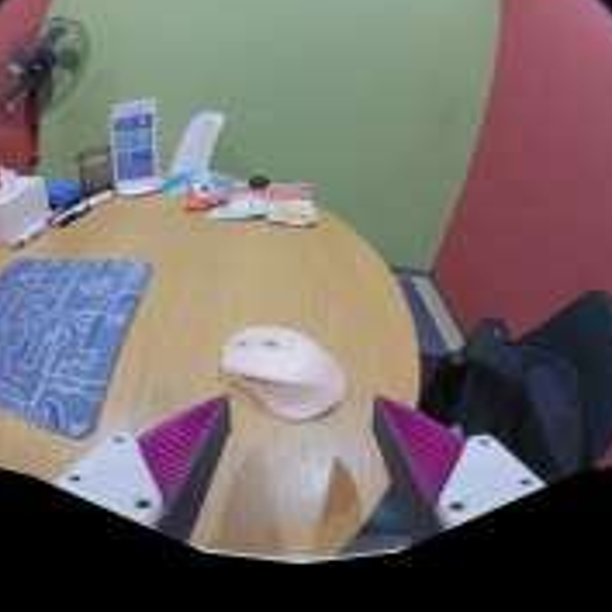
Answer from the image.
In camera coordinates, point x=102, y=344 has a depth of 0.251 m.
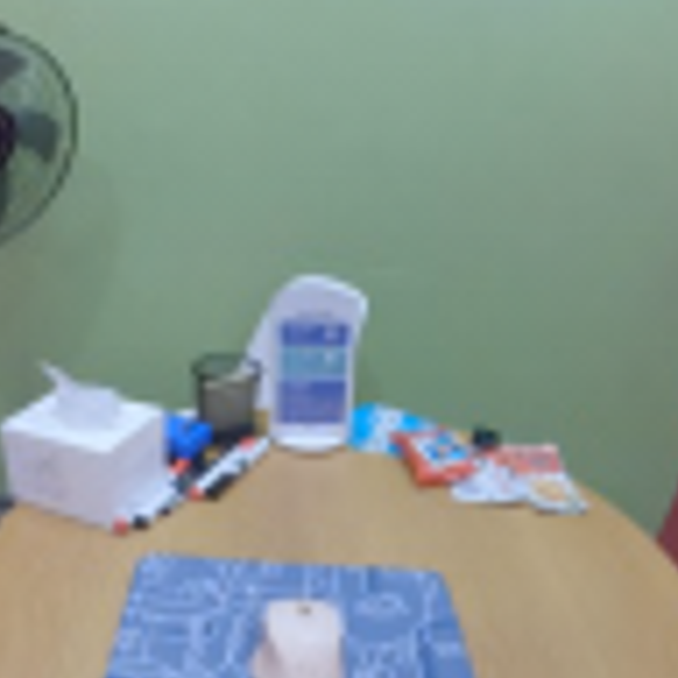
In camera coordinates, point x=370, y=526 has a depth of 0.650 m.
